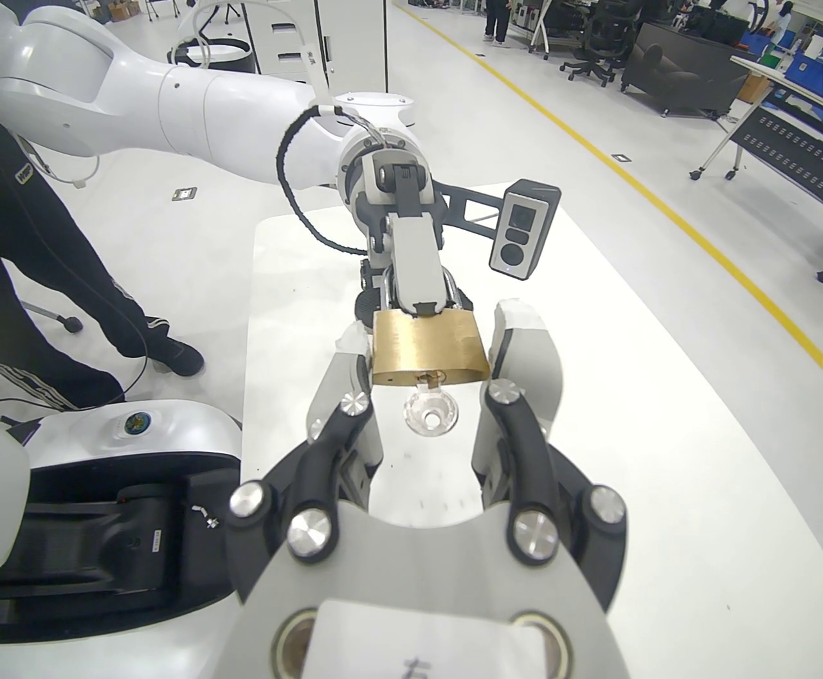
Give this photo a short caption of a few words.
Robot grippers handling a padlock
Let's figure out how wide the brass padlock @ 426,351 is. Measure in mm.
27 mm
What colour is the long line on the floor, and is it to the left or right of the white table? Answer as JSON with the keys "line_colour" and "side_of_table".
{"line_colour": "yellow", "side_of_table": "right"}
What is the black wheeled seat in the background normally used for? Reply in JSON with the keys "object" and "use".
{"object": "office chair", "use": "sitting at a desk"}
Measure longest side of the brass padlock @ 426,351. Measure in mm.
46 mm
